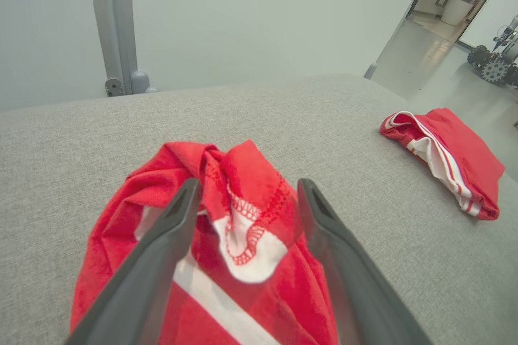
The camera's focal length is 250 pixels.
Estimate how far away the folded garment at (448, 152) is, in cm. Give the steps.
True size ≈ 15.1 cm
Endpoints: (405, 111), (498, 199)
Size in pixels = √((498 - 405)² + (199 - 111)²) = 128 px
Distance = focal length × true size / size in pixels = 250 × 15.1 / 128 = 29.5 cm
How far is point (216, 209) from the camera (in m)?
0.105
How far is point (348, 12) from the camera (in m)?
0.758
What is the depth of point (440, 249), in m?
0.239
